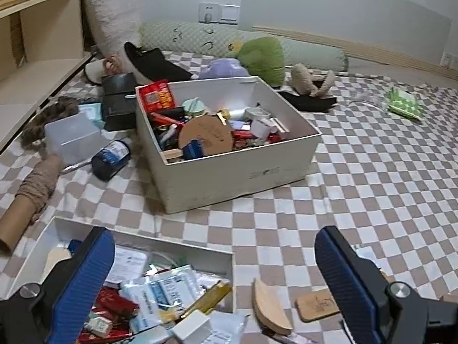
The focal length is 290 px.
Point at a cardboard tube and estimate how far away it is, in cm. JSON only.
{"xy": [20, 211], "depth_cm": 37.4}
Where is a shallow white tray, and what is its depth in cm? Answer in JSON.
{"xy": [142, 242], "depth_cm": 38.2}
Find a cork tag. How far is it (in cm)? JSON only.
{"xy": [317, 307], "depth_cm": 35.2}
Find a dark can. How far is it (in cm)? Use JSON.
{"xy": [111, 159], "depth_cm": 50.9}
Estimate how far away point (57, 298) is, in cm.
6.9
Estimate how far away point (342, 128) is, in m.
0.768
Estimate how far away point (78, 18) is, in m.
0.827
